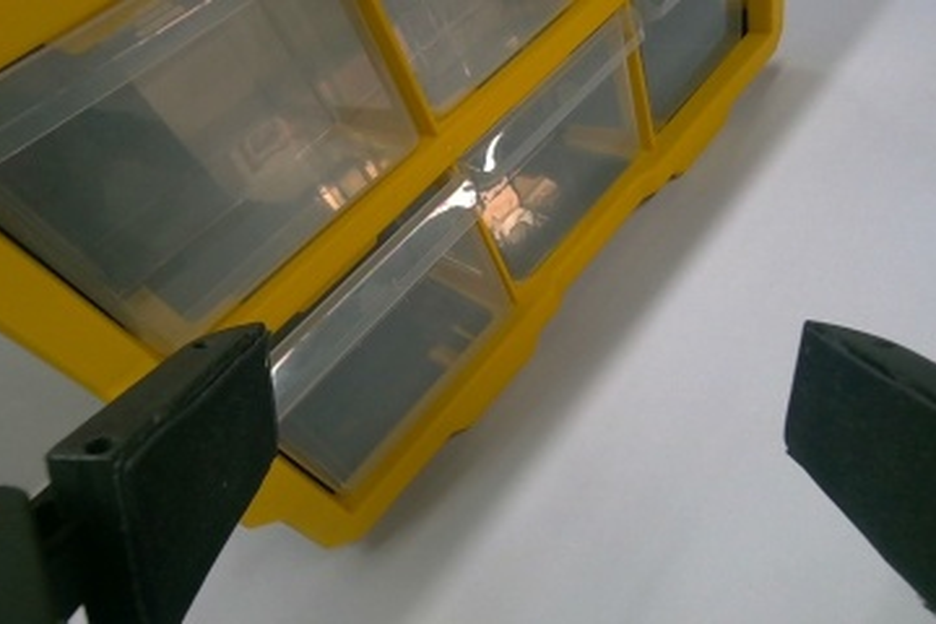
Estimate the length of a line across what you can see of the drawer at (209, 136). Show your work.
Actual span ≈ 11.2 cm
Opposite edges: (27, 246), (366, 42)
Span in the image = √((366 − 27)² + (246 − 42)²) = 396 px
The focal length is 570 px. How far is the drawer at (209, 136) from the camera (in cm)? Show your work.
Depth = focal length × actual span / span in the image = 570 × 11.2 / 396 = 16.1 cm
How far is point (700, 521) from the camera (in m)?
0.205
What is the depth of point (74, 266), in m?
0.144
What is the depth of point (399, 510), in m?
0.251
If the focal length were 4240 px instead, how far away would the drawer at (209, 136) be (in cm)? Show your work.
Depth = focal length × actual span / span in the image = 4240 × 11.2 / 396 = 119.9 cm
